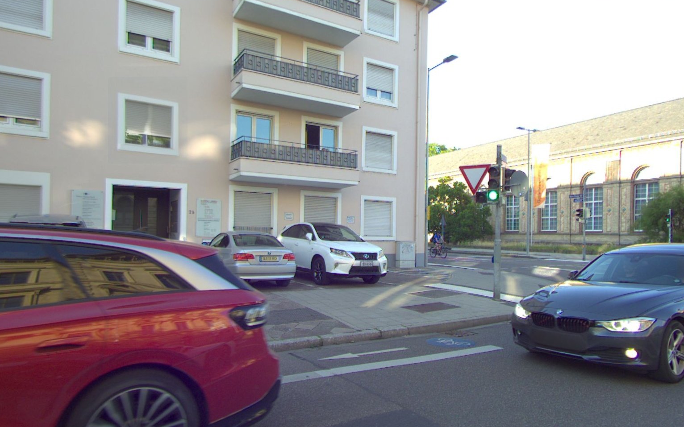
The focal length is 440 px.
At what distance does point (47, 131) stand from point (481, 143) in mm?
60943

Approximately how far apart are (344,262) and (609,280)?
20.9 ft

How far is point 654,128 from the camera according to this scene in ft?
132

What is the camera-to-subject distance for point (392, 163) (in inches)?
727

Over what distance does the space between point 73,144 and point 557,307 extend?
42.2ft

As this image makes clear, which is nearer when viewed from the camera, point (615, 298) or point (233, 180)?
point (615, 298)

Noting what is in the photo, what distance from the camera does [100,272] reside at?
2.74 m

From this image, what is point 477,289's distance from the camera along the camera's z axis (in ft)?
37.7

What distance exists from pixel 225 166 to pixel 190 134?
1.46 meters

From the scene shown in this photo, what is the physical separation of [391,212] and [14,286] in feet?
51.1

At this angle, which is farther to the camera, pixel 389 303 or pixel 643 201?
pixel 643 201

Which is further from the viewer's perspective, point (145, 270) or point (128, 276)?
point (145, 270)

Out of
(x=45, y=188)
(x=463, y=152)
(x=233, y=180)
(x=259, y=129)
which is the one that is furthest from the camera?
(x=463, y=152)

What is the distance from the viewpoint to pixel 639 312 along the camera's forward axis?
15.5ft

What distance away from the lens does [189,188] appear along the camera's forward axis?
46.3 feet

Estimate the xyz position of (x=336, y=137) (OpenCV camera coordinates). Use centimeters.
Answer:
(-21, -282, 1708)

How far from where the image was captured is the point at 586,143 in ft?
149

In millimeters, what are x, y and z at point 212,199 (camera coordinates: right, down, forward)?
(-4300, -450, 14522)

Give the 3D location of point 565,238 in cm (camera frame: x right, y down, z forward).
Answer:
(2335, 251, 4622)

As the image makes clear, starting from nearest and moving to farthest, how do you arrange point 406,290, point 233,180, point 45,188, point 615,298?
point 615,298 → point 406,290 → point 45,188 → point 233,180

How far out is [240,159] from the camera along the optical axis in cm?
1380

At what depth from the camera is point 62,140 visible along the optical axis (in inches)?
486

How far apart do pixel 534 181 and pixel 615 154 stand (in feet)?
24.4
